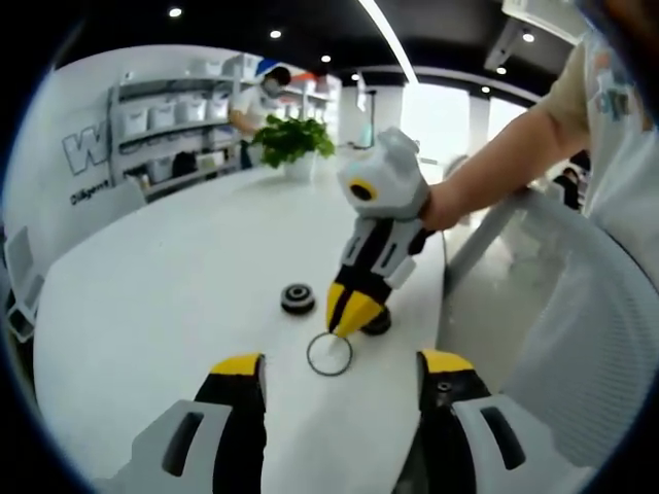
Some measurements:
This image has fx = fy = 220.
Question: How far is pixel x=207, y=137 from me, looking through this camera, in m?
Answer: Depth: 2.175 m.

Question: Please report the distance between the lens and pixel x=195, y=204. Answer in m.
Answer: I'd say 0.671 m.

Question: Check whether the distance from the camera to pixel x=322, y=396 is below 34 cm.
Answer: Yes

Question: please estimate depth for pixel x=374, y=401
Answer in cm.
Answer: Approximately 16.3 cm.

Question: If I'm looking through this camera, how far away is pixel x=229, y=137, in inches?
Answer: Around 93.0 in.

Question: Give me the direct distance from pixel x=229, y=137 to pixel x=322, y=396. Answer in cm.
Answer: It comes to 310.8 cm.

